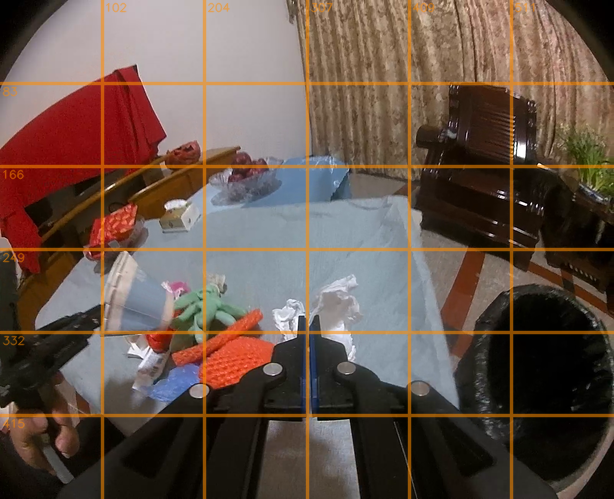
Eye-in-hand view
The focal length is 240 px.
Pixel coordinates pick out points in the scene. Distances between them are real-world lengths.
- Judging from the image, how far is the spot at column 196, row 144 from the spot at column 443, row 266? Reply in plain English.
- approx 1.65 m
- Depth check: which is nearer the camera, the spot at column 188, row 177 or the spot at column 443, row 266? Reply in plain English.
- I'd say the spot at column 443, row 266.
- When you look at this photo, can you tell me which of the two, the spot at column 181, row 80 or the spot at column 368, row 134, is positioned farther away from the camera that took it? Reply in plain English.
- The spot at column 368, row 134 lies farther out.
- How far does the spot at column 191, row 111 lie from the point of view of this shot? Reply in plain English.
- About 1.42 m.
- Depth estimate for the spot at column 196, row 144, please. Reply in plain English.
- It's roughly 1.29 m from the lens.
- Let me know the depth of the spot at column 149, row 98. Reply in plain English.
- 1.12 m from the camera.
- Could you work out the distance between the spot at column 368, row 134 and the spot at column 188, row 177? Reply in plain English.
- approx 1.70 m
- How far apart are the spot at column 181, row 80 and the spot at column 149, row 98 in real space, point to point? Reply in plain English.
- About 0.30 m.
